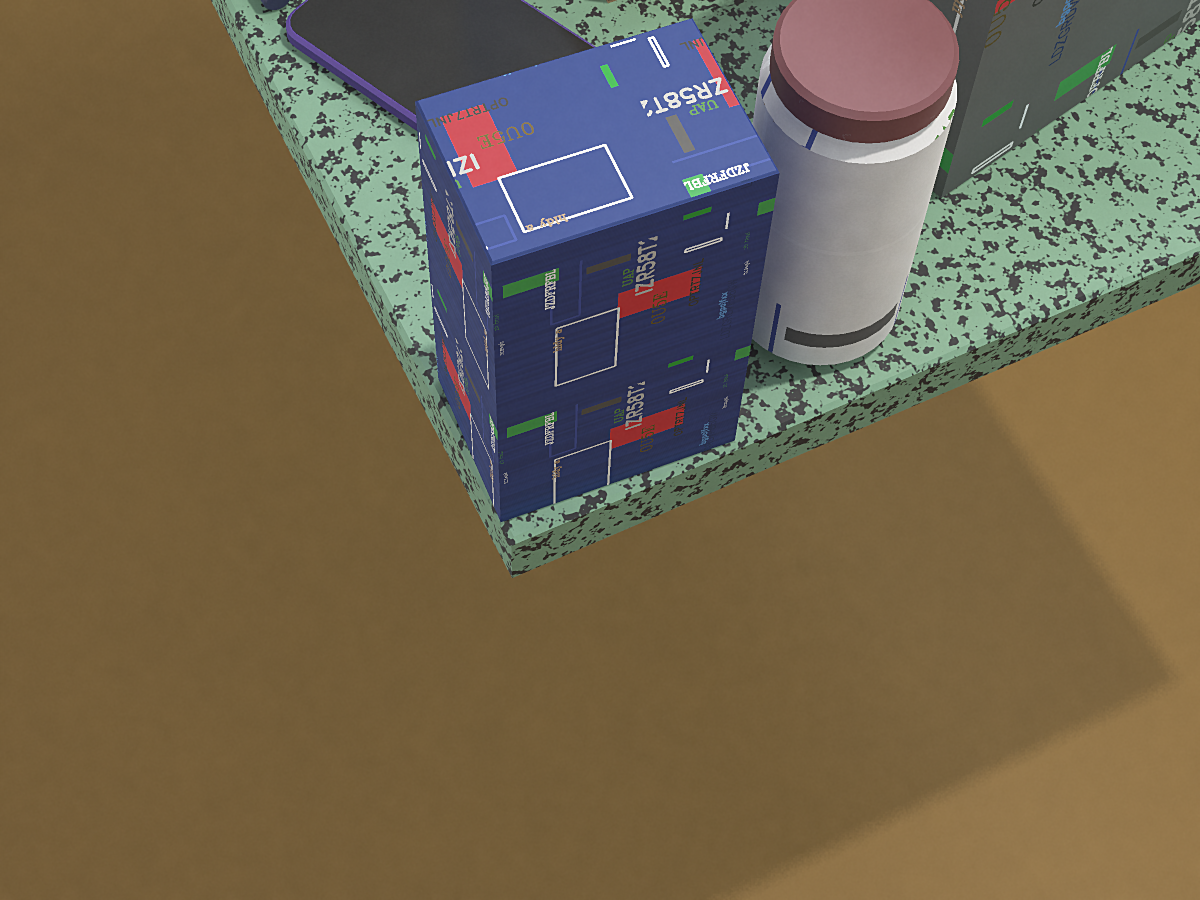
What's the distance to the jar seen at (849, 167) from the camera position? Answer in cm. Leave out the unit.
64
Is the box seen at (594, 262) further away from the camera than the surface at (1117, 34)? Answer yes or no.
no
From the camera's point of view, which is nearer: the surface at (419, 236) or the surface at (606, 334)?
surface at (606, 334)
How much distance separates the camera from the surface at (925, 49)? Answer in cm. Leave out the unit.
64
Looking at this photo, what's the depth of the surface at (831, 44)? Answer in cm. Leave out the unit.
64
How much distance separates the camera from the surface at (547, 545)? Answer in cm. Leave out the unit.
73
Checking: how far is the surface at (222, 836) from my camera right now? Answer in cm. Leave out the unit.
147
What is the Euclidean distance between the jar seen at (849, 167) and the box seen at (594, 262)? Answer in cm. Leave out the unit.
10
